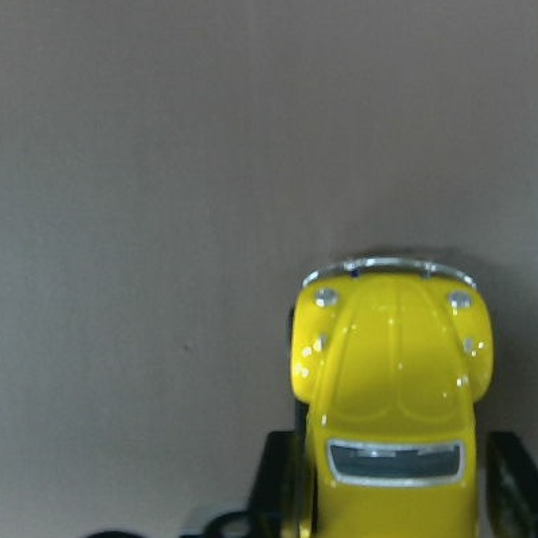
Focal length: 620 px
finger alignment to the yellow beetle car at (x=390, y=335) (meters) = left 0.00; up 0.04
